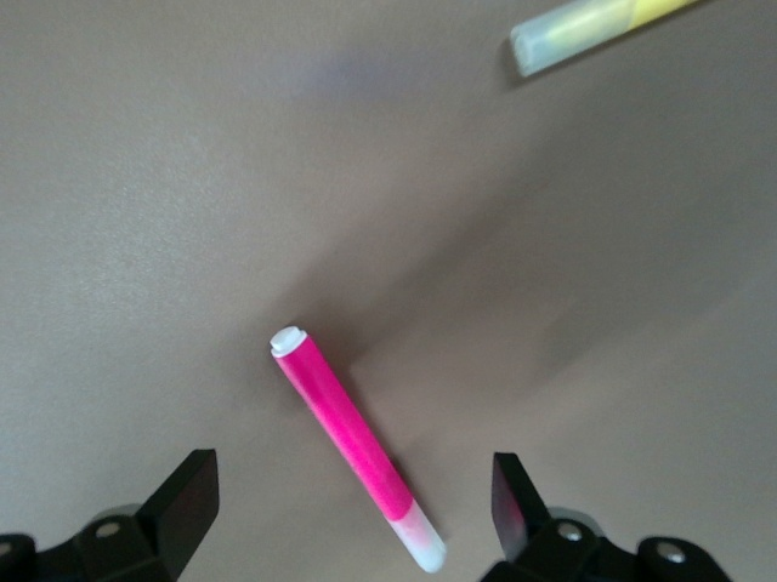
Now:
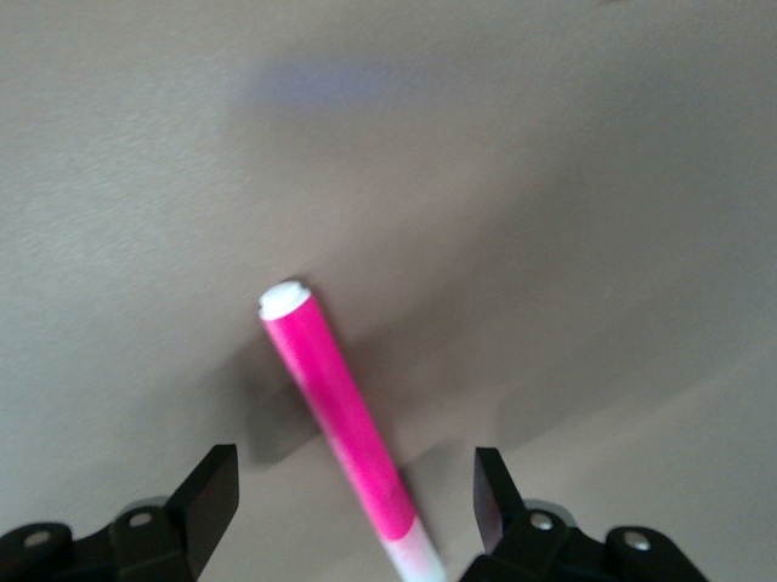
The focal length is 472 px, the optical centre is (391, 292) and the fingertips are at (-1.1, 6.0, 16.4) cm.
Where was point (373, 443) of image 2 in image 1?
[368, 440]
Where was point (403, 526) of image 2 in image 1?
[403, 508]
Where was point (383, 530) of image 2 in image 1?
[385, 512]
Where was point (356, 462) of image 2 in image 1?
[356, 457]
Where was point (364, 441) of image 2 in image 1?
[360, 440]
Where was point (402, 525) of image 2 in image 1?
[402, 507]
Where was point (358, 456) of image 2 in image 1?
[356, 450]
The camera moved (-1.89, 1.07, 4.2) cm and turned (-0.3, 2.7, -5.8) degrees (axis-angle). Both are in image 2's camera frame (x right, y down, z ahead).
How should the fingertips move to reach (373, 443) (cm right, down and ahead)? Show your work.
In image 1: (368, 440)
Lens distortion: small
Corrected for the turn = (368, 440) rotated by (0.3, -2.7, 5.8) degrees = (331, 434)
Disparity in x = 331 - 373 = -42 px
Pixels from centre = 331 - 391 = -60 px
Depth = (focal length × move right - pixels from centre × move ahead) / disparity = (472 × (-1.89) - (-60) × 4.2) / (-42) = (-892.08 - (-252)) / (-42) = -640.08 / (-42) = 15.2 cm
Right of the camera = (x - centre x) × depth / focal length = (373 - 391) × 15.2 / 472 = -0.6 cm
Down from the camera = (y - centre y) × depth / focal length = (443 - 292) × 15.2 / 472 = 4.9 cm
From the fingertips = (right, down, depth) - fingertips = (-0.6, 4.9, 15.2) - (-1.1, 6.0, 16.4) = (0.5, -1.1, -1.2) cm
Would closing now pinch that exact spot? maybe
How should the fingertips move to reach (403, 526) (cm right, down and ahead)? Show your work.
In image 1: (403, 508)
Lens distortion: small
Corrected for the turn = (403, 508) rotated by (0.3, -2.7, 5.8) degrees = (359, 504)
Disparity in x = 359 - 403 = -44 px
Pixels from centre = 359 - 391 = -32 px
Depth = (focal length × move right - pixels from centre × move ahead) / disparity = (472 × (-1.89) - (-32) × 4.2) / (-44) = (-892.08 - (-134.4)) / (-44) = -757.68 / (-44) = 17.2 cm
Right of the camera = (x - centre x) × depth / focal length = (403 - 391) × 17.2 / 472 = 0.4 cm
Down from the camera = (y - centre y) × depth / focal length = (526 - 292) × 17.2 / 472 = 8.5 cm
From the fingertips = (right, down, depth) - fingertips = (0.4, 8.5, 17.2) - (-1.1, 6.0, 16.4) = (1.5, 2.5, 0.8) cm
Would closing now pinch that exact spot? no
